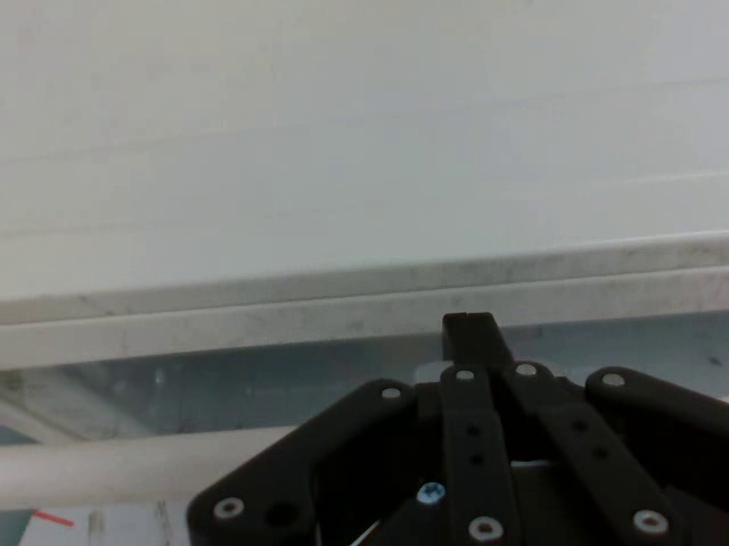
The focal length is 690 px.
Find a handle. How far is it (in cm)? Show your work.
Location: (115, 471)
Edges: (144, 439), (149, 498)
Apparent size = sqrt((149 - 144)^2 + (498 - 439)^2) = 59 px
Real size: about 1.6 cm
Distance = focal length * real size / apparent size = 690 * 1.6 / 59 = 18.7 cm
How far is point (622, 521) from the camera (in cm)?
9.4
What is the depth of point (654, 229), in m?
0.19
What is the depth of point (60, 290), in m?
0.20
